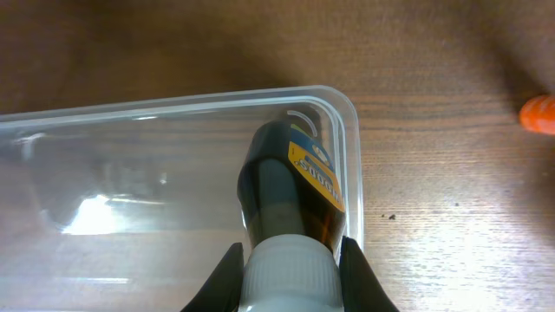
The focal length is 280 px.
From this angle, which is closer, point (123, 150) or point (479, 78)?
point (479, 78)

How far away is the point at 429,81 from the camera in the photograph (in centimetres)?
22.0

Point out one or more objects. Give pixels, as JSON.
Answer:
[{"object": "dark bottle", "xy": [286, 195]}]

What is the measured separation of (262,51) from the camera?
23.0 cm

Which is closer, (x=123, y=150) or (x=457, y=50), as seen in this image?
(x=457, y=50)

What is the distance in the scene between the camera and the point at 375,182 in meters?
0.242

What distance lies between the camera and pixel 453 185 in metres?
0.235

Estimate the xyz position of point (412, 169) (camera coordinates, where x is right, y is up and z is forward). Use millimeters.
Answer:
(116, -12, 236)

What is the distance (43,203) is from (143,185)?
0.116m

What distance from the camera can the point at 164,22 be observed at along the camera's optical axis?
0.769 ft

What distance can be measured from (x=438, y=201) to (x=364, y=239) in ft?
0.233

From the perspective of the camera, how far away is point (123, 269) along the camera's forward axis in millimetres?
293

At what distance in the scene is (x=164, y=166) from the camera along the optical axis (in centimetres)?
26.1

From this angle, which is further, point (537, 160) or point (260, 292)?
point (537, 160)

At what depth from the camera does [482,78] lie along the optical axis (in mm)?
215

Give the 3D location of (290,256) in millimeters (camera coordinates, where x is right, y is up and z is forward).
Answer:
(4, -26, 71)

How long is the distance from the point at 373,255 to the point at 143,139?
23.6cm

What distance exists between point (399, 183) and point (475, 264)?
103mm
